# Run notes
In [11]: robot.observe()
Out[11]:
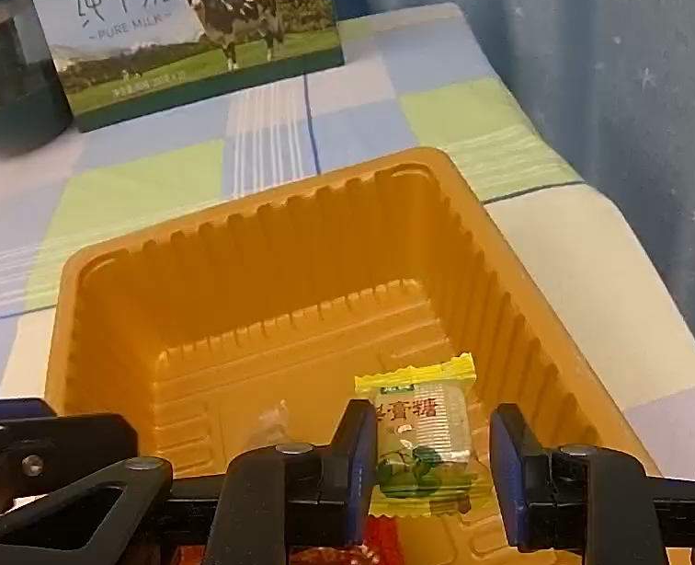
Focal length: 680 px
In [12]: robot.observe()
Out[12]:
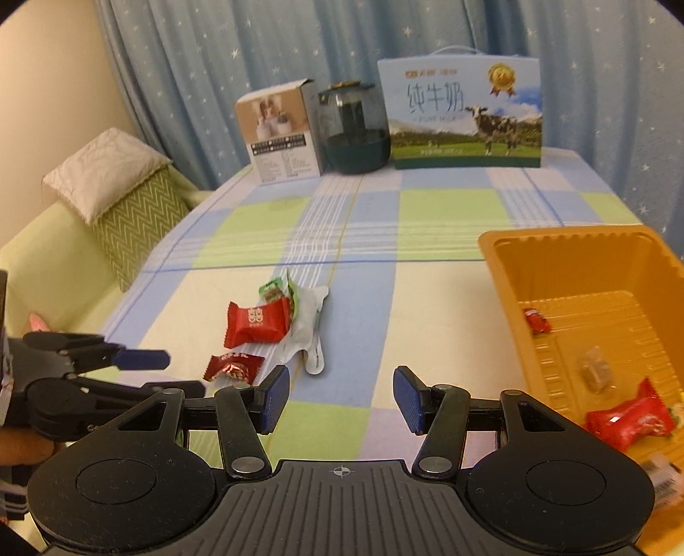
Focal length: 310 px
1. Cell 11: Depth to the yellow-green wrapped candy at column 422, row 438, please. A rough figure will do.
Around 14cm.
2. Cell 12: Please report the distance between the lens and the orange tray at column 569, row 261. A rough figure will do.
Around 24cm.
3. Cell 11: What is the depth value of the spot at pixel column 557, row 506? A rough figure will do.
Around 9cm.
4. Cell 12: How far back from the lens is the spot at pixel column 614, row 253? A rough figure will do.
Around 23cm.
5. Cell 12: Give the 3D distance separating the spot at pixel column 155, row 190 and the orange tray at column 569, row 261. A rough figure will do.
Around 130cm.
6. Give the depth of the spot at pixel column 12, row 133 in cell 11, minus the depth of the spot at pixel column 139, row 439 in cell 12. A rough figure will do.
57cm.
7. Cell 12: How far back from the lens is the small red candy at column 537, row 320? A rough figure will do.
Around 23cm.
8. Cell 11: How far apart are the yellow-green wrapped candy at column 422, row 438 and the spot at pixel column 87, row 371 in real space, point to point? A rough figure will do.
Around 22cm.
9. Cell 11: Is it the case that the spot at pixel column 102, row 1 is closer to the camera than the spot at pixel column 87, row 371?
No.
